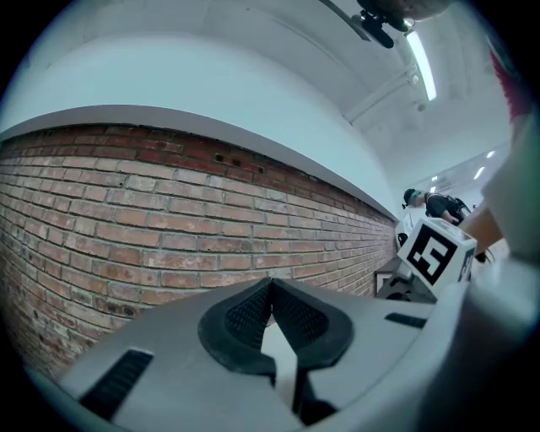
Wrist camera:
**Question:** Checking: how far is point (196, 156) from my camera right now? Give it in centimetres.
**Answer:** About 44.7 centimetres.

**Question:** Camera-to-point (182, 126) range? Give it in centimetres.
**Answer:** Its depth is about 37.6 centimetres.

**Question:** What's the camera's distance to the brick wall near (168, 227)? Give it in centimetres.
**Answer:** Estimated at 34.5 centimetres.

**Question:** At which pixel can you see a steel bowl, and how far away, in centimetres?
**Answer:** I can't find the steel bowl in this picture.

